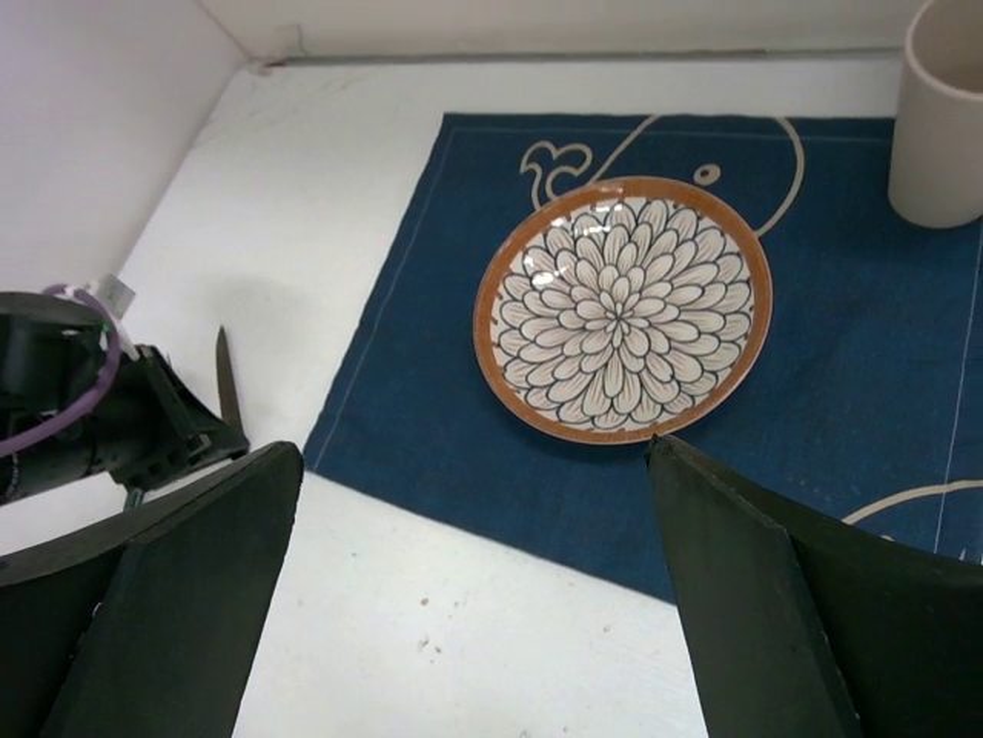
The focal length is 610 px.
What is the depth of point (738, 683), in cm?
9.7
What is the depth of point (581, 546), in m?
0.400
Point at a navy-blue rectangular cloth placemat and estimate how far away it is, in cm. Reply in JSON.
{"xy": [854, 415], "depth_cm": 36.9}
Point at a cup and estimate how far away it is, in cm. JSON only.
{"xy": [937, 154], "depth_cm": 33.4}
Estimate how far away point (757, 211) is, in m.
0.442
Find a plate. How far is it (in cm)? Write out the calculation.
Position in the image: (622, 308)
Endpoints: (478, 359), (766, 263)
Apparent size = √((766 − 478)² + (359 − 263)²) = 304 px
Physical size ≈ 20.4 cm
Depth = focal length × physical size / apparent size = 610 × 20.4 / 304 = 40.9 cm
